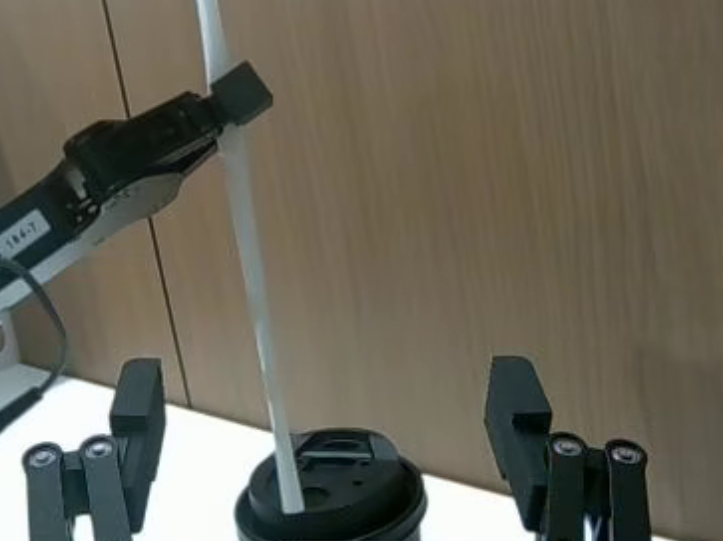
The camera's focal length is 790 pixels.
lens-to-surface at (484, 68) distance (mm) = 425
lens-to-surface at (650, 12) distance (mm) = 363
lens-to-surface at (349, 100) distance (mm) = 488
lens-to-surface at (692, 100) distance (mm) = 367
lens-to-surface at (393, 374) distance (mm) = 558
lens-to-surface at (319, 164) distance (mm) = 525
